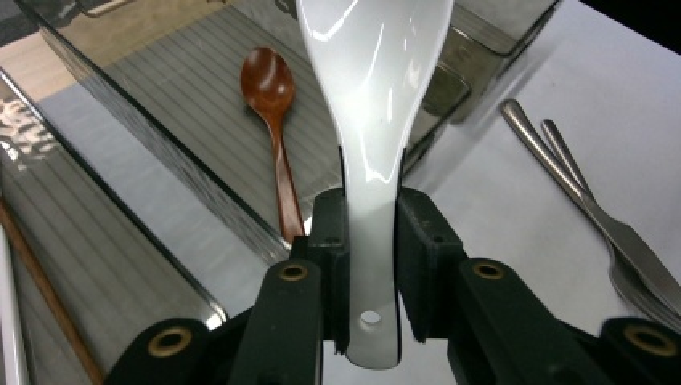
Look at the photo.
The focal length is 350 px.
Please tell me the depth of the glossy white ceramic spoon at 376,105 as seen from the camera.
85 mm.

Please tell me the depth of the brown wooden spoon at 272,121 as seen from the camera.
260 mm.

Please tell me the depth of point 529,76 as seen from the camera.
342 mm.

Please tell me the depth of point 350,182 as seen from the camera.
89 mm.

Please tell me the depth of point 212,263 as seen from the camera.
221 mm.

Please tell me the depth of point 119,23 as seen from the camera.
279 mm.

